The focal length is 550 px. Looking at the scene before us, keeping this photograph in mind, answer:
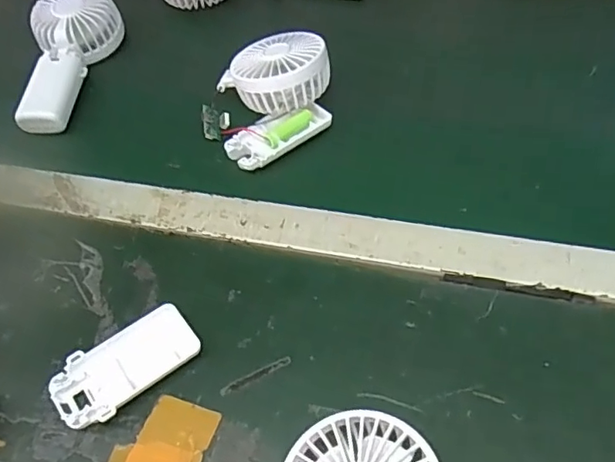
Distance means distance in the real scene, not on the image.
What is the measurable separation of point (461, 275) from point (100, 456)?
27.4 centimetres

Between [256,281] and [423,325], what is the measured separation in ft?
0.414

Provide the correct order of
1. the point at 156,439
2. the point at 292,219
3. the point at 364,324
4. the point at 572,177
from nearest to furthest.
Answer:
the point at 156,439 < the point at 364,324 < the point at 292,219 < the point at 572,177

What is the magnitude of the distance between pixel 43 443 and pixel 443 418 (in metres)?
0.257

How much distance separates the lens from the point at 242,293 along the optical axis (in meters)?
0.413

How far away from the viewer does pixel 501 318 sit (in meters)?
0.393

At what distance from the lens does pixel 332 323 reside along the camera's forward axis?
0.396m

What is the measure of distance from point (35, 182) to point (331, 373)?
0.302 meters

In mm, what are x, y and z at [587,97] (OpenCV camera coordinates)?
(264, -126, 524)

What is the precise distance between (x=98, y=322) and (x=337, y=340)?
0.174 m

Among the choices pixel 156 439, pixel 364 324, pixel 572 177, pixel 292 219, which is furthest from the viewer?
pixel 572 177

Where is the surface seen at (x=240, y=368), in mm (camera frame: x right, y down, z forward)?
(-46, 95, 379)

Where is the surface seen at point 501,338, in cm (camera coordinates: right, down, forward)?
(13.5, 7.4, 38.5)

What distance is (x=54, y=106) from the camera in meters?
0.515

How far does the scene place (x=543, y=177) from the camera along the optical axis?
51.9cm

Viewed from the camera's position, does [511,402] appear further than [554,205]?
No

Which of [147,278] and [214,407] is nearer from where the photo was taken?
[214,407]

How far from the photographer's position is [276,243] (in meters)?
0.434

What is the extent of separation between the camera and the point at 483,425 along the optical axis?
13.84 inches

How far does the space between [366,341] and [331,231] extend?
9.2 cm

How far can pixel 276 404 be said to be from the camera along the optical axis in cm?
36.5

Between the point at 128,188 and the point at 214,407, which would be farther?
the point at 128,188

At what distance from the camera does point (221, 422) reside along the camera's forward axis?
358 millimetres
